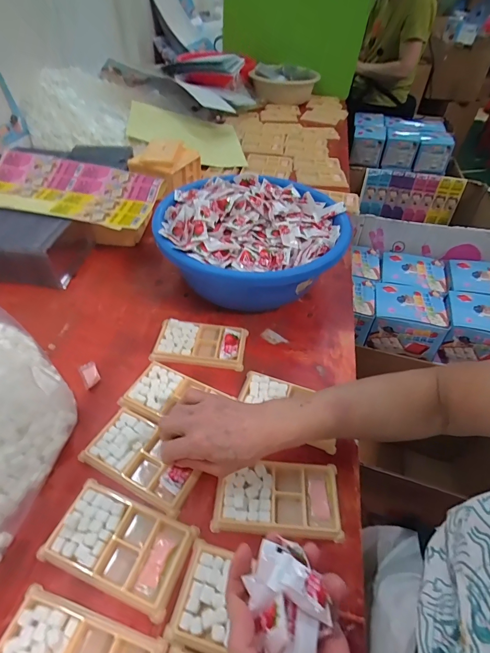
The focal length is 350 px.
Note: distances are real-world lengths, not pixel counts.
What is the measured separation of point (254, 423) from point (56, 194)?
61.6cm

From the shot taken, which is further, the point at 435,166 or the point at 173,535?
the point at 435,166

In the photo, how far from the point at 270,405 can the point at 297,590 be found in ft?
0.56

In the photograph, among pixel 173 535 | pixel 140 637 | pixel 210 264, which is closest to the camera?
pixel 140 637

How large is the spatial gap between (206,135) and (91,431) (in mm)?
973

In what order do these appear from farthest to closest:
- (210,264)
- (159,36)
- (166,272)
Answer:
1. (159,36)
2. (166,272)
3. (210,264)

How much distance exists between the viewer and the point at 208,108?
1150mm

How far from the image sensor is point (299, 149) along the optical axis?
109.3cm

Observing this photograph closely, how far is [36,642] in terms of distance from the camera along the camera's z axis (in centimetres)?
29.7

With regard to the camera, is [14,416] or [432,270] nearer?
[14,416]

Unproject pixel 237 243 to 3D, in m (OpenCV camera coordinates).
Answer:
(-0.011, -0.131, 0.552)

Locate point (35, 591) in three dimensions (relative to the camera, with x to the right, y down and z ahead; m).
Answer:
(-0.194, 0.246, 0.325)

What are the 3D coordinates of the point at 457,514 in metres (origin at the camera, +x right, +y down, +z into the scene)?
(0.160, 0.142, 0.264)

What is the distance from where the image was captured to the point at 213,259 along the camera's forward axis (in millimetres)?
520

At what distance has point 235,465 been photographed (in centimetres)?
35.9

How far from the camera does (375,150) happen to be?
161.2cm

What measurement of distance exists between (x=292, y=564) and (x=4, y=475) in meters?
0.32

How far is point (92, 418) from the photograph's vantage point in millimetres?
456

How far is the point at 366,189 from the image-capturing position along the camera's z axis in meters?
1.26

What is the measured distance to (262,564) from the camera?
0.28 meters

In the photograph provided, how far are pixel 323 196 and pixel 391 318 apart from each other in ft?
1.20

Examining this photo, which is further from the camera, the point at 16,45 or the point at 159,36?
the point at 159,36

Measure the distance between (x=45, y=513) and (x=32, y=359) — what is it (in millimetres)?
200
